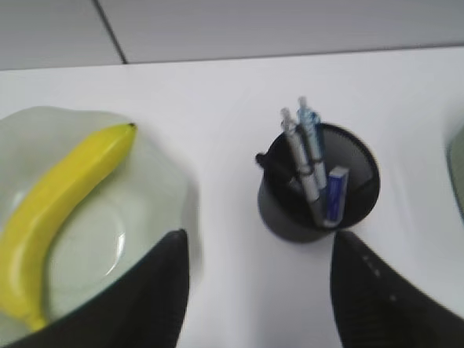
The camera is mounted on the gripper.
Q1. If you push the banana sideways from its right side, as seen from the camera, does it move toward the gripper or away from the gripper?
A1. away from the gripper

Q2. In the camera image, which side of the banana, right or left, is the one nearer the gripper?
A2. right

